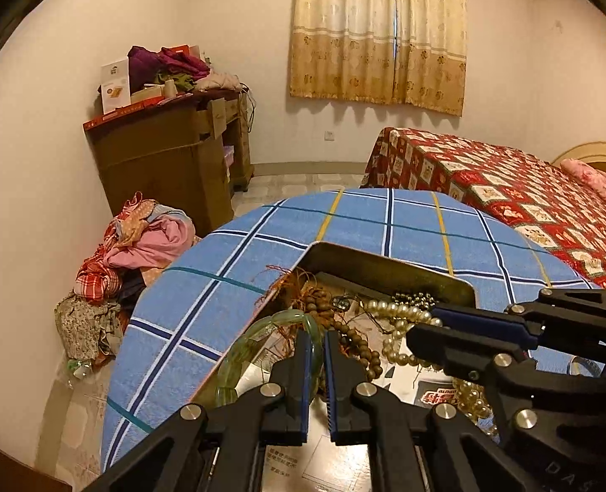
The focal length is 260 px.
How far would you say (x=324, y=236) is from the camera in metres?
0.307

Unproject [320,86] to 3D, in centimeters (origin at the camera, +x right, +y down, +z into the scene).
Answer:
(11.7, -124.8, 173.1)

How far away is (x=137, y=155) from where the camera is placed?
922mm

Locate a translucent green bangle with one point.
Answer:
(248, 348)

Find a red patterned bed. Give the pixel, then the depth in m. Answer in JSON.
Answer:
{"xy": [522, 201], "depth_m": 0.460}

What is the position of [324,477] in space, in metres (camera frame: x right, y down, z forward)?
(0.011, 0.133, 0.104)

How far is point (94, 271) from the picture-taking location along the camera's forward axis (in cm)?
77.8

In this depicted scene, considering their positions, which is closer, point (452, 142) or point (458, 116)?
point (452, 142)

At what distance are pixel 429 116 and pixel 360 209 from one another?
2.133 meters

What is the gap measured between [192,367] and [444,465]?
175 millimetres

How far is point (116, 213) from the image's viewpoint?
107.1 cm

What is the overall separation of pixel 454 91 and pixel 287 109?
143.7cm

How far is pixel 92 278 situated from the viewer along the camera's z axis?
75.2 centimetres

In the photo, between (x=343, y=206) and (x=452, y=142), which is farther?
(x=452, y=142)

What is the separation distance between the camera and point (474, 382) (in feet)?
0.239

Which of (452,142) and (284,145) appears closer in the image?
(452,142)

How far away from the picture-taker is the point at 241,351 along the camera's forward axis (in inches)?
5.06

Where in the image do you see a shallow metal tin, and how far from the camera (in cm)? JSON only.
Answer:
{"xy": [395, 268], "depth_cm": 20.7}

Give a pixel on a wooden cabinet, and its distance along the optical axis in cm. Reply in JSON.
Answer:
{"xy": [164, 159], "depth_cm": 95.2}

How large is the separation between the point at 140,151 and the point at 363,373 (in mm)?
1204

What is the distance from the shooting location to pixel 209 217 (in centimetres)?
113.9
